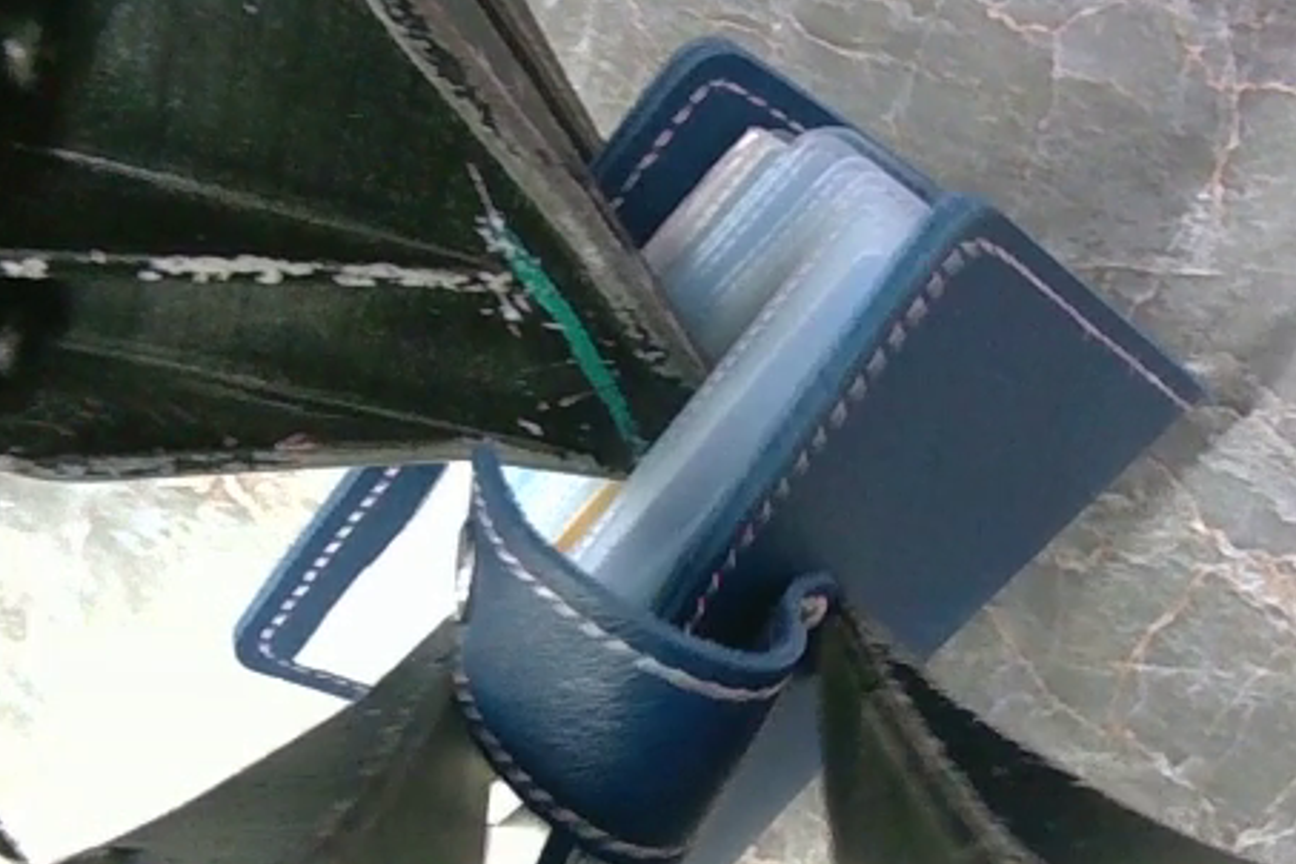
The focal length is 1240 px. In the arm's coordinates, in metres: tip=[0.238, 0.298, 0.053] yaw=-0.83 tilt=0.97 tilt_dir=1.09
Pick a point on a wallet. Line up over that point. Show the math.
Wallet: at (951, 401)
Spot straight below the gripper: (797, 602)
Offset right in the picture ≈ 0.037 m
Offset up in the picture ≈ 0.026 m
Picture right, in the arm's axes = (cos(yaw), sin(yaw)) = (cos(-0.83), sin(-0.83)) = (0.675, -0.738)
Picture up, in the arm's axes = (-sin(yaw), cos(yaw)) = (0.738, 0.675)
Move = offset right * picture right + offset up * picture up = 0.037 * (0.675, -0.738) + 0.026 * (0.738, 0.675) = (0.044, -0.010) m
Goal = tip + move = (0.238, 0.298) + (0.044, -0.010) = (0.282, 0.288) m
Length of the move = sqrt(0.044^2 + (-0.010)^2) = 0.045 m
Lined up before the move (within 0.02 m)? 0.045 >= 0.02, so no
